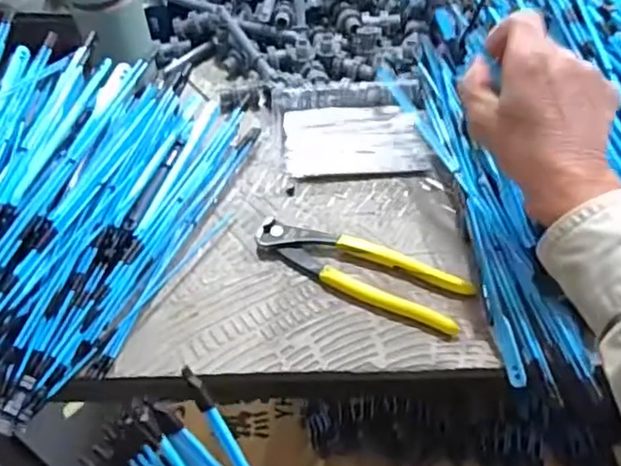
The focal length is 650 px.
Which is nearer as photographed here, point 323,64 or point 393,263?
point 393,263

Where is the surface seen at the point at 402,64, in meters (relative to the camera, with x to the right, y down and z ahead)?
(0.087, -0.160, 0.630)

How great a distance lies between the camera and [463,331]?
1.528 ft

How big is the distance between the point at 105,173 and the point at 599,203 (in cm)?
34.1

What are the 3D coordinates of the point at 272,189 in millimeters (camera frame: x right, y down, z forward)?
(-33, -37, 562)

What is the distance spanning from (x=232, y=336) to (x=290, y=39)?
312 millimetres

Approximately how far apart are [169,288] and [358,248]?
14.7 cm

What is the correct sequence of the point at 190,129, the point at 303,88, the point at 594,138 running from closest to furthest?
the point at 594,138, the point at 190,129, the point at 303,88

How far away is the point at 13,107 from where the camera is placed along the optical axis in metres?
0.530

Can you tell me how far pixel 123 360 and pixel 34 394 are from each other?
2.54 inches

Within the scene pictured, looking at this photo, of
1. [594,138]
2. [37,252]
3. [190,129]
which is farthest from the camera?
[190,129]

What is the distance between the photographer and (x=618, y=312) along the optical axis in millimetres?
339

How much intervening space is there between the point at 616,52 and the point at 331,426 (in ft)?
2.041

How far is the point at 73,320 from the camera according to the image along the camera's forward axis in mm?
447

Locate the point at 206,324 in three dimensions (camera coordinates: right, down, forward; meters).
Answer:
(-0.076, 0.067, 0.477)

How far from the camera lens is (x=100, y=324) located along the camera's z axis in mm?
457

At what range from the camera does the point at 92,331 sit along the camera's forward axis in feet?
1.489

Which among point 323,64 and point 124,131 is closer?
point 124,131

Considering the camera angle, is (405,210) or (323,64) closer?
(405,210)

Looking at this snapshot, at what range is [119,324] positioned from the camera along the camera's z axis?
468mm

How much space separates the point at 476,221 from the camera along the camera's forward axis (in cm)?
48.9

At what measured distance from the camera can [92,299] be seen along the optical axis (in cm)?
46.3

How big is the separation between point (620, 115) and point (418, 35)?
0.760ft
